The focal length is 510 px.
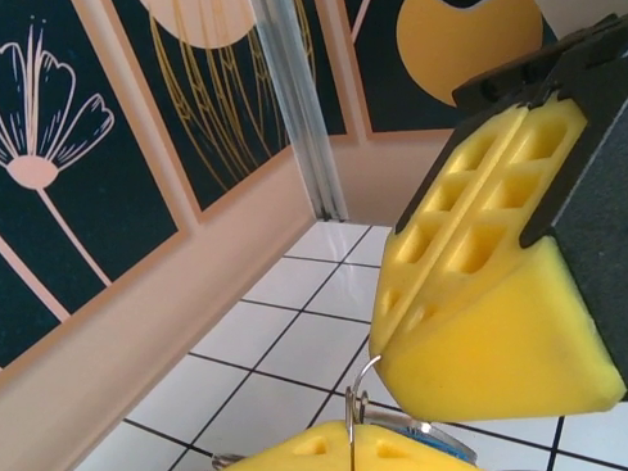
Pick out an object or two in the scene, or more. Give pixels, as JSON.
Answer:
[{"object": "keyring", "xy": [353, 422]}]

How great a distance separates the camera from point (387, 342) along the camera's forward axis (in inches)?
3.83

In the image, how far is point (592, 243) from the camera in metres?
0.078

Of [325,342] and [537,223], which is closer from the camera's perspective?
[537,223]

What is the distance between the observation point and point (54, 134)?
1.607 feet

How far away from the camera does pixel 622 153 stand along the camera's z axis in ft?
0.261

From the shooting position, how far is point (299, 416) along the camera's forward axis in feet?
1.519

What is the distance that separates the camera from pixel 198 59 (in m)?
0.630

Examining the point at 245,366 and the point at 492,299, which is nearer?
the point at 492,299

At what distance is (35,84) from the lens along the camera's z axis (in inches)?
18.68

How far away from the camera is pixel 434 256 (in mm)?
100

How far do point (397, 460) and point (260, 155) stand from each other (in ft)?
2.231

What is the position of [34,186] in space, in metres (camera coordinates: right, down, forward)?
(-0.253, -0.044, 0.476)

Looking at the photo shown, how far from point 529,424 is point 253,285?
1.291 ft

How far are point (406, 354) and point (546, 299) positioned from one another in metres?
0.027

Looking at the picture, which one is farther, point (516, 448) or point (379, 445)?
point (516, 448)

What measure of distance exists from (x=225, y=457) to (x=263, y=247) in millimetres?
349

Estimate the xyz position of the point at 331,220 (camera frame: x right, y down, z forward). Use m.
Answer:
(0.031, -0.025, 0.845)
